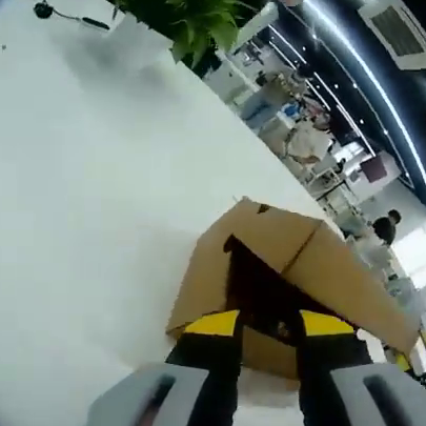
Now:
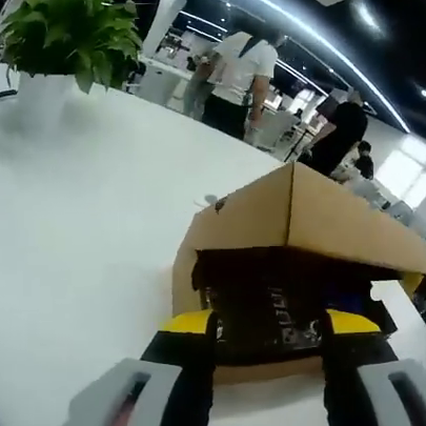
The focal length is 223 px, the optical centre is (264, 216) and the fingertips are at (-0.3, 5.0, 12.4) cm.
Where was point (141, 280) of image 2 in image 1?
[167, 235]
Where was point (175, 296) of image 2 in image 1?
[192, 265]
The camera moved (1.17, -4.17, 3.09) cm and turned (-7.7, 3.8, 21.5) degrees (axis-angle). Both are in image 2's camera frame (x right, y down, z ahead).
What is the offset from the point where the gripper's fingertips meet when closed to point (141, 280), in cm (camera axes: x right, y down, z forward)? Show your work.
In image 1: (167, 235)
Lens distortion: too large to triangulate
Estimated depth ≈ 22.4 cm
Right of the camera ≈ -14.5 cm
Down from the camera ≈ 7.5 cm
From the fingertips = (right, down, depth) − fingertips = (-14.5, 7.5, 22.4) − (-0.3, 5.0, 12.4) = (-14.2, 2.5, 10.0) cm
Would closing now pinch that exact spot? no
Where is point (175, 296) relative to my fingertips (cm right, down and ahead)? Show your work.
In image 1: (192, 265)
Lens distortion: too large to triangulate
Estimated depth ≈ 21.8 cm
Right of the camera ≈ -9.8 cm
Down from the camera ≈ 8.7 cm
From the fingertips = (right, down, depth) − fingertips = (-9.8, 8.7, 21.8) − (-0.3, 5.0, 12.4) = (-9.5, 3.7, 9.4) cm
Would closing now pinch that exact spot? no
